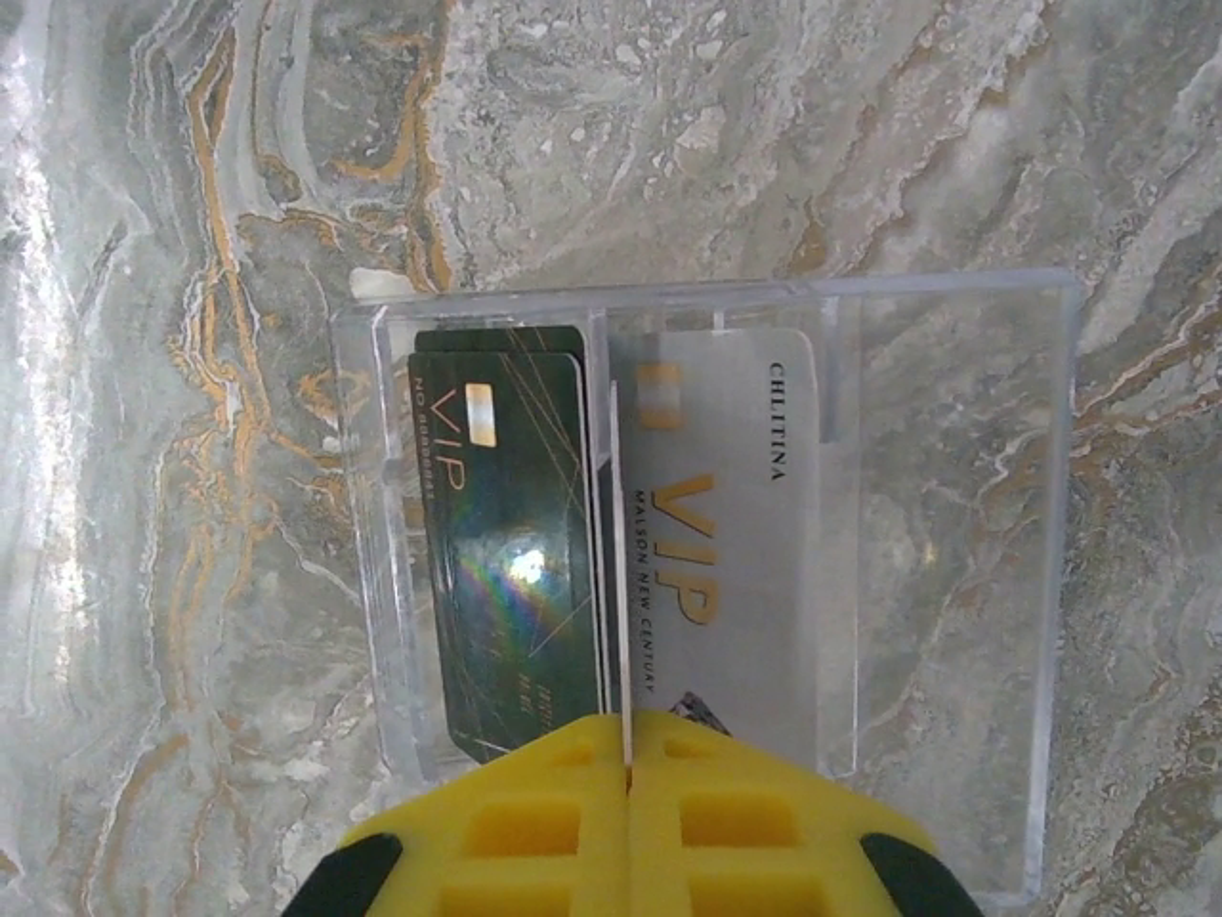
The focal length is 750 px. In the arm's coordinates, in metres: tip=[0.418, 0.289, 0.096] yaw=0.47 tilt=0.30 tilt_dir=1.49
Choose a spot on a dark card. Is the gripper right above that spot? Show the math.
Dark card: pixel (506, 554)
Spot straight below the gripper: (592, 645)
Offset right in the image: about -0.012 m
Offset up in the image: about 0.012 m
Image right, in the arm's axes = (cos(yaw), sin(yaw)) = (cos(0.47), sin(0.47)) = (0.892, 0.453)
Image up, in the arm's axes = (-sin(yaw), cos(yaw)) = (-0.453, 0.892)
Move = offset right * image right + offset up * image up = -0.012 * (0.892, 0.453) + 0.012 * (-0.453, 0.892) = (-0.016, 0.005) m
Target = tip + move = (0.418, 0.289) + (-0.016, 0.005) = (0.402, 0.294) m
Length of the move = sqrt((-0.016)^2 + 0.005^2) = 0.017 m
Lined up (within 0.02 m)? 0.017 < 0.02, so yes
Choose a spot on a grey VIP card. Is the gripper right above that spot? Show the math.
Grey VIP card: pixel (734, 537)
Spot straight below the gripper: (592, 645)
Offset right in the image: about 0.023 m
Offset up in the image: about 0.017 m
Image right, in the arm's axes = (cos(yaw), sin(yaw)) = (cos(0.47), sin(0.47)) = (0.892, 0.453)
Image up, in the arm's axes = (-sin(yaw), cos(yaw)) = (-0.453, 0.892)
Move = offset right * image right + offset up * image up = 0.023 * (0.892, 0.453) + 0.017 * (-0.453, 0.892) = (0.013, 0.026) m
Target = tip + move = (0.418, 0.289) + (0.013, 0.026) = (0.431, 0.315) m
Length of the move = sqrt(0.013^2 + 0.026^2) = 0.029 m
Lined up (within 0.02 m)? 0.029 >= 0.02, so no
